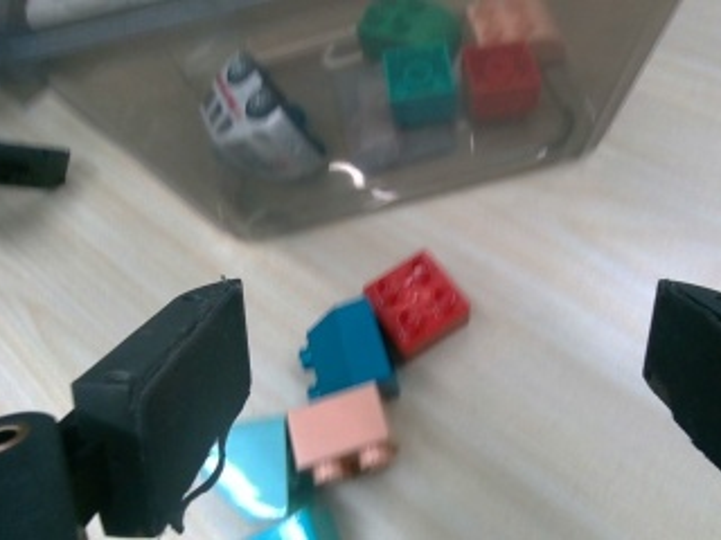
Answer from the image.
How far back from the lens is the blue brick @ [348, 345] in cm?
around 17.3 centimetres
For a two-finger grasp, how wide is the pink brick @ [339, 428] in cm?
around 3.2 centimetres
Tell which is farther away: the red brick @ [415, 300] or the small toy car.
the red brick
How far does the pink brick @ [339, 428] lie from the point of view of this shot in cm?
around 16.1 centimetres
